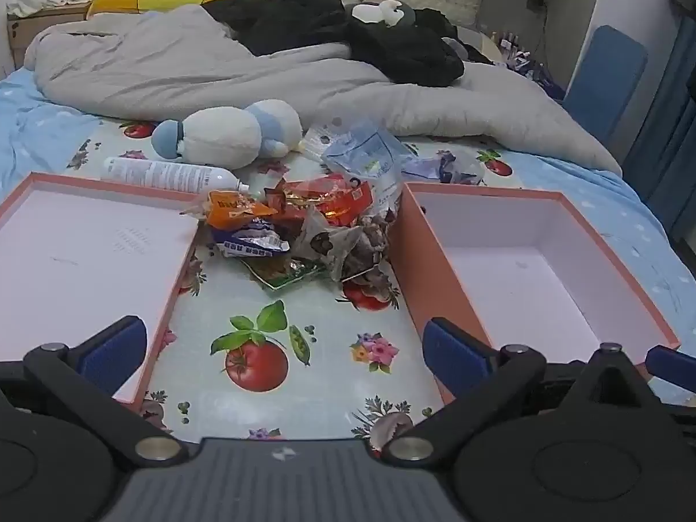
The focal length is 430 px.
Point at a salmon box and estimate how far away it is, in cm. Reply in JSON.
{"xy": [511, 266], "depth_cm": 62.9}
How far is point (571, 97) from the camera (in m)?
1.72
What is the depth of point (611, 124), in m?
1.47
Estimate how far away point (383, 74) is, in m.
1.02
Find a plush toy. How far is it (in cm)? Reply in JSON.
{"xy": [217, 136], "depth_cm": 65.5}
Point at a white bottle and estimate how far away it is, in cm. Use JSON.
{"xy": [166, 175], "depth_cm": 63.2}
